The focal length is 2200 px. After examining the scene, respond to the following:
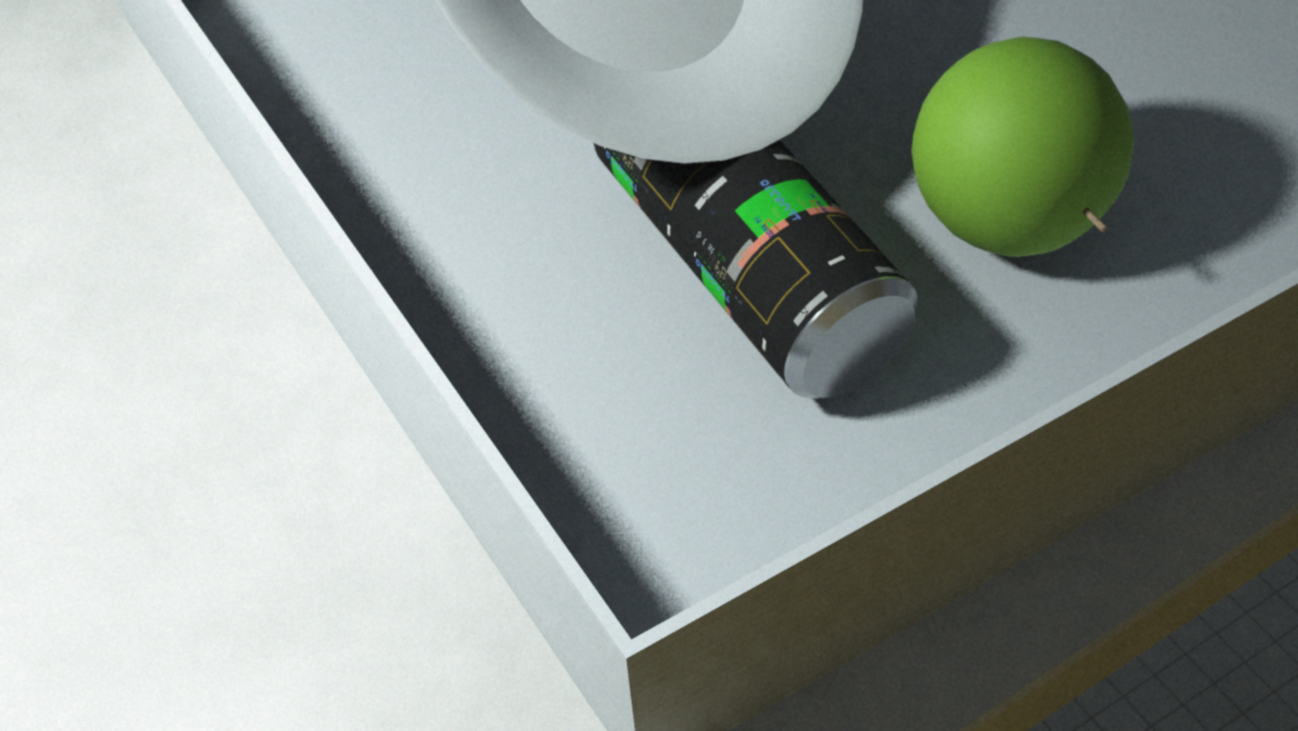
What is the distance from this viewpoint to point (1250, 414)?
28.70 inches

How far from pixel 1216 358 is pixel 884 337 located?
11.0cm

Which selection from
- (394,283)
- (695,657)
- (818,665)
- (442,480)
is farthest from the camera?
(394,283)

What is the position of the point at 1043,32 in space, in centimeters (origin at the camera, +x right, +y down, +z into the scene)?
(15.3, -12.9, 85.2)

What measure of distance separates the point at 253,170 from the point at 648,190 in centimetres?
14.2

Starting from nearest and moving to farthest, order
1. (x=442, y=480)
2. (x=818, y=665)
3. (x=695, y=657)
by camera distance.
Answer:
(x=695, y=657)
(x=818, y=665)
(x=442, y=480)

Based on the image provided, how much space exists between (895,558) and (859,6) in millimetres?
229

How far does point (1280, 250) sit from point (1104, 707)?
2.730 ft

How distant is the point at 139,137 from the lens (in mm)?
847

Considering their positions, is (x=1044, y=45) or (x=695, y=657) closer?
(x=695, y=657)

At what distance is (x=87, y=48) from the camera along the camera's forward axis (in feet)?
2.88

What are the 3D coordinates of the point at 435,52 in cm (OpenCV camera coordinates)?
(-8.4, -12.3, 86.3)

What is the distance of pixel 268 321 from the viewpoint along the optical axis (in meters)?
0.79

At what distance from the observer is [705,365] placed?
30.02 inches

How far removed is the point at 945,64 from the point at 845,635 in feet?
0.87

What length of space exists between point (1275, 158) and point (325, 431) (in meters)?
0.36

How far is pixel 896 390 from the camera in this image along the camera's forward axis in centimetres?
75.2

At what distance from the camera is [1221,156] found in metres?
0.81

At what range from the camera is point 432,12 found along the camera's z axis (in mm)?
877

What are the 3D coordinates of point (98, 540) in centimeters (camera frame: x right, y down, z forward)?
(-18.4, 5.8, 73.5)

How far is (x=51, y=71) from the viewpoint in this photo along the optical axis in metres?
0.87

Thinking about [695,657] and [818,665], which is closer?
[695,657]

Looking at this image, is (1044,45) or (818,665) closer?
(818,665)
